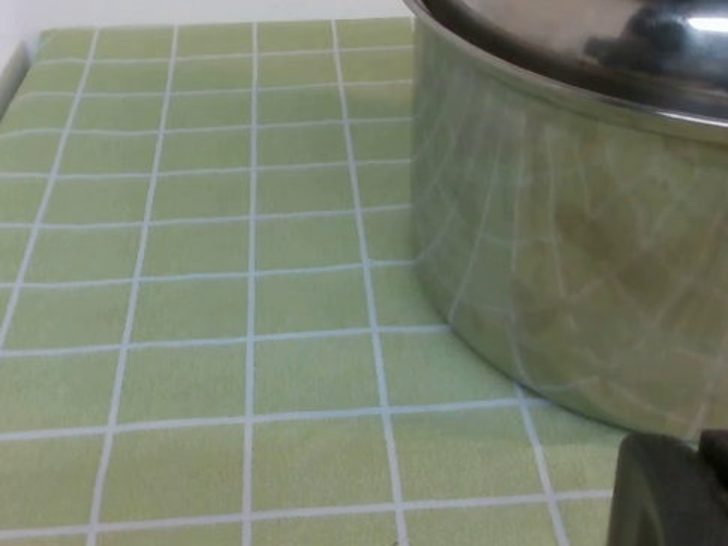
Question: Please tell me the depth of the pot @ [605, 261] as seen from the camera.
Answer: The distance from the camera to the pot @ [605, 261] is 26.3 cm.

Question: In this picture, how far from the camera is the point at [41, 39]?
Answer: In camera coordinates, the point at [41, 39] has a depth of 54.3 cm.

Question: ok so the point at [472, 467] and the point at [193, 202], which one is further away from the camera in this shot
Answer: Ranking the point at [472, 467] and the point at [193, 202] by depth, the farther comes out as the point at [193, 202].

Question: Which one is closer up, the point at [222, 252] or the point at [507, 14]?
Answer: Of the point at [222, 252] and the point at [507, 14], the shallower in depth is the point at [507, 14].

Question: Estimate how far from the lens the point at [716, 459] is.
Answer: The z-distance from the camera to the point at [716, 459] is 10.3 cm.

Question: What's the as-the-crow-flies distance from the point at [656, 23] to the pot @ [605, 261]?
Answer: A straight line from the point at [656, 23] to the pot @ [605, 261] would be 6.8 cm long.

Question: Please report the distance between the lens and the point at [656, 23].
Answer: Seen from the camera, the point at [656, 23] lies at a depth of 22.8 cm.

